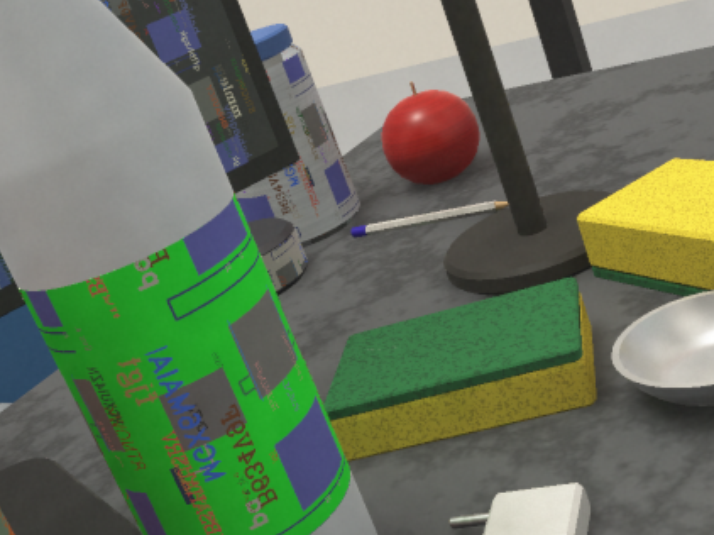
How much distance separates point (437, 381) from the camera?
1.525ft

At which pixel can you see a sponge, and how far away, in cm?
(464, 371), 46.4 cm

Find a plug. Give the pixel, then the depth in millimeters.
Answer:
(528, 530), 372 millimeters

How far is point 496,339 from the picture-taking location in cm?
48.1

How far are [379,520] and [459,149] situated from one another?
40.6cm

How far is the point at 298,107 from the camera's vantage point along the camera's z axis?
30.32 inches

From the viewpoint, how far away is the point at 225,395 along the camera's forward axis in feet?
1.136

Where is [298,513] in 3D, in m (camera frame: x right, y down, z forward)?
(-0.019, 0.081, 0.365)

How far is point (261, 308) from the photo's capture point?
1.171 feet

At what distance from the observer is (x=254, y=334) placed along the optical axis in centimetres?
35.3

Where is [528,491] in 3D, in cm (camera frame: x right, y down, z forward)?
(6.1, 8.0, 39.3)

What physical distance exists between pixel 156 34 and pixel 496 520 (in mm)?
282

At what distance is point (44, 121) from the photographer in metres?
0.317

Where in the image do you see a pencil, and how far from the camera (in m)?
(428,219), 0.742 m

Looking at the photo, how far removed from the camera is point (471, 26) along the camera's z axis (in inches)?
22.86
